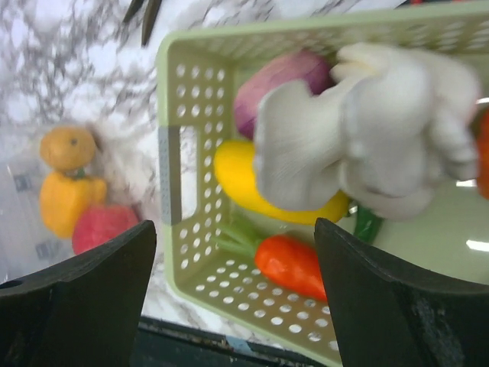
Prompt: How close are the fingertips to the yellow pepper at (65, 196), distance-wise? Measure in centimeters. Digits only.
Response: 31.6

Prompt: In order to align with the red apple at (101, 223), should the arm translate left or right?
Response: left

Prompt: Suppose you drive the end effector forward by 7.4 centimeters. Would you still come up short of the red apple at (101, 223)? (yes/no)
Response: yes

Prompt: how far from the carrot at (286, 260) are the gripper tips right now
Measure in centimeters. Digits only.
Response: 11.2

